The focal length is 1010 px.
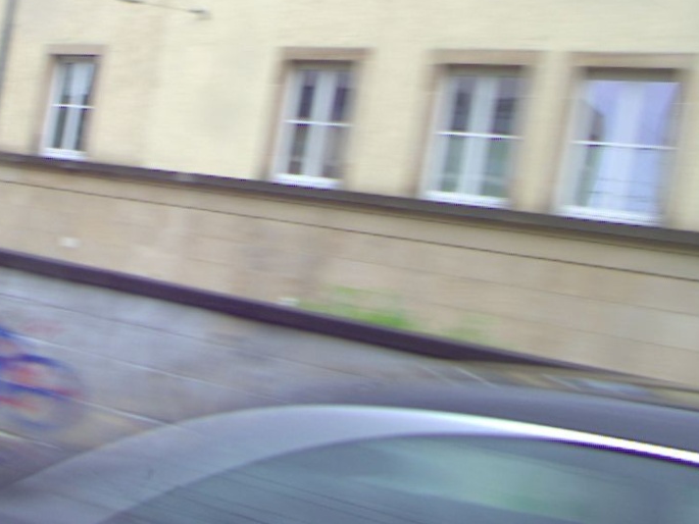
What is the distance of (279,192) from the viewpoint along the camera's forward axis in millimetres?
14866

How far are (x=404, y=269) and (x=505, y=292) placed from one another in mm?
1393

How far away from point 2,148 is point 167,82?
12.8ft

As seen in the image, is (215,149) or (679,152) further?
(215,149)

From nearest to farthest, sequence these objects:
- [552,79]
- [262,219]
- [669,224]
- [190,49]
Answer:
[669,224], [552,79], [262,219], [190,49]

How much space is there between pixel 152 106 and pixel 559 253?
7.00 metres

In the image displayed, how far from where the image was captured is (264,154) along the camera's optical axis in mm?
15283

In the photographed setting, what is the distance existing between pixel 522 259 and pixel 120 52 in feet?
25.3

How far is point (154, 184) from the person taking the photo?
1608 cm

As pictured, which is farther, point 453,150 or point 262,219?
point 262,219

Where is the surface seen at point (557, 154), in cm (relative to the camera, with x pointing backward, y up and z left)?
(-1331, 128, -248)

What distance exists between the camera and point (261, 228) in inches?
596

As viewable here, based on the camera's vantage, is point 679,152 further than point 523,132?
No

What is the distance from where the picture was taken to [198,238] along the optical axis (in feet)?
51.3

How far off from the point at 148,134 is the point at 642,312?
7998 millimetres

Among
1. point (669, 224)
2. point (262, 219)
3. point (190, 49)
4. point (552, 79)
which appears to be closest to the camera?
point (669, 224)

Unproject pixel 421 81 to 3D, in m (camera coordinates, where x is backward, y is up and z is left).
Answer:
(-14.29, 2.39, -0.93)

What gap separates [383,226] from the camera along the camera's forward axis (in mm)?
14223

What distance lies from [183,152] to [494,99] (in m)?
4.90

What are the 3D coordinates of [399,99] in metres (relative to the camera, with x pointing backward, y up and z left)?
(-14.42, 2.18, -0.63)

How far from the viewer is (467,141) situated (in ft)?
46.7

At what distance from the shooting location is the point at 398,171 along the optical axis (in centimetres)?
1429

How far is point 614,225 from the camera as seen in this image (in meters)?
12.7
